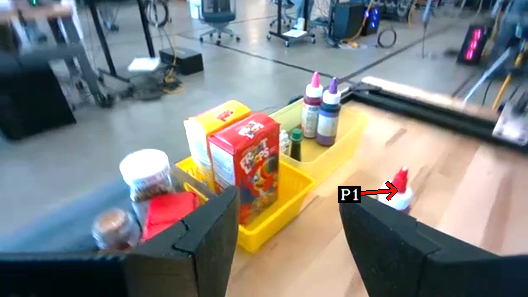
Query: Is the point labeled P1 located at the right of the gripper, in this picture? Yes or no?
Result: yes
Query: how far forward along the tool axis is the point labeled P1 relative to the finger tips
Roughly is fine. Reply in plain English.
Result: Only counting the approach direction, the point labeled P1 is forward of the fingertip plane by 12 cm.
